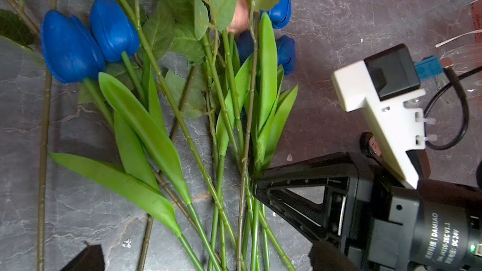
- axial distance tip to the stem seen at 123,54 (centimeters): 12.1
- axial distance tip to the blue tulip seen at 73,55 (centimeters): 8.8
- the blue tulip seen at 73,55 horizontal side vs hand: left
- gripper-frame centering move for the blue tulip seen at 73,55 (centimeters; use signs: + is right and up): [-8.6, 5.9]
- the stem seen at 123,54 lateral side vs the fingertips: left
